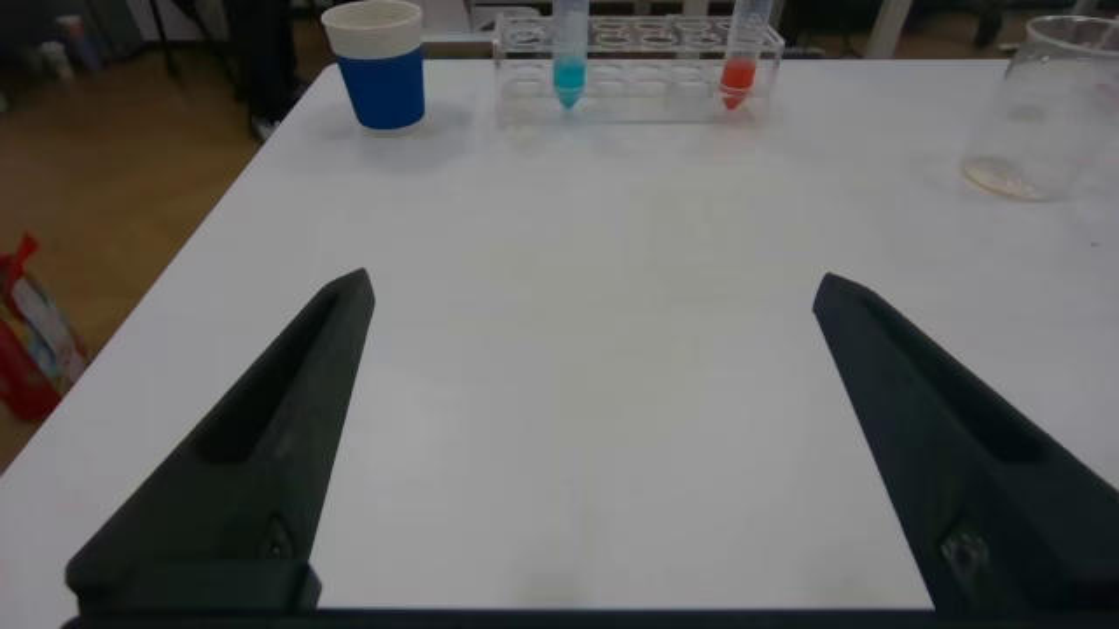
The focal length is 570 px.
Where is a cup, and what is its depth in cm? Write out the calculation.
Position in the image: (375, 28)
Endpoints: (339, 68), (421, 66)
Size in the image = sqrt((421 - 339)^2 + (68 - 66)^2) = 82 px
True size: about 6.4 cm
Distance = focal length * true size / size in the image = 570 * 6.4 / 82 = 44.5 cm
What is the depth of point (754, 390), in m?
0.285
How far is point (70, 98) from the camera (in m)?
2.317
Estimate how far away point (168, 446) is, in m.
0.262
